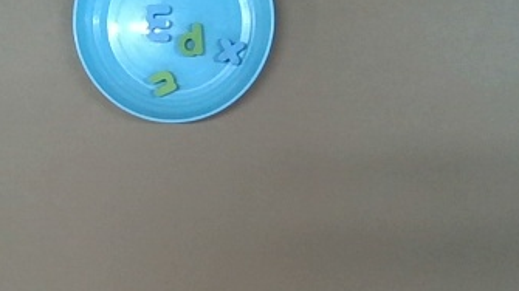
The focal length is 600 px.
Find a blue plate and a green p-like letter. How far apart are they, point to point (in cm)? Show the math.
Blue plate: at (172, 3), depth ≈ 60.6 cm
Green p-like letter: at (192, 39), depth ≈ 60.9 cm
Gap across the image ≈ 4.1 cm
Depth gap = 60.9 - 60.6 = 0.3 cm
Straight-line distance = √(gap across the image² + depth gap²) = √(4.1² + 0.3²) = 4.1 cm
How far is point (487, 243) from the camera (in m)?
0.630
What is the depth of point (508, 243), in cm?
62.8
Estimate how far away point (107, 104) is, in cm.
63.3
